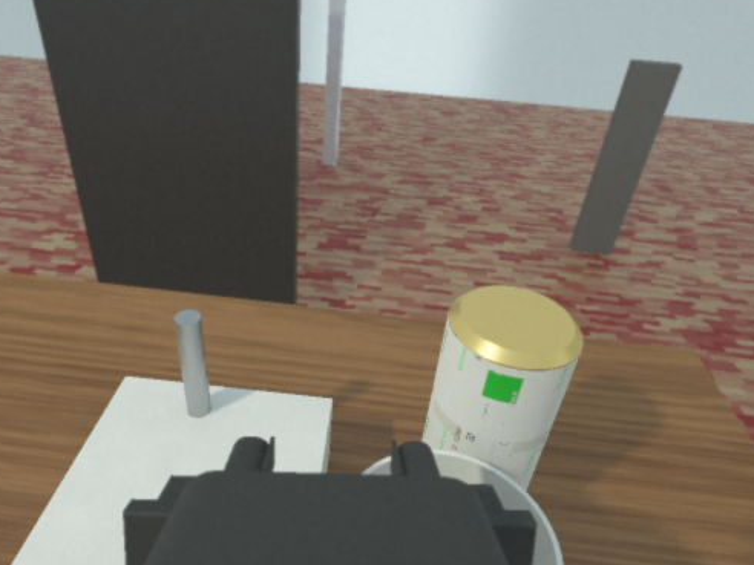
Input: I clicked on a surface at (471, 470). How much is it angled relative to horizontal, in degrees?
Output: 89
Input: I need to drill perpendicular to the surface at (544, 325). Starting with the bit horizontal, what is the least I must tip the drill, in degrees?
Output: 90
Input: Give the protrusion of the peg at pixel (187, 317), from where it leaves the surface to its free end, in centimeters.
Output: 5.9
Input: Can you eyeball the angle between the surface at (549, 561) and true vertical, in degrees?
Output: 2
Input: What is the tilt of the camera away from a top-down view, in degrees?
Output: 57
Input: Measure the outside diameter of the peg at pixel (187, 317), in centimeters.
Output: 1.2
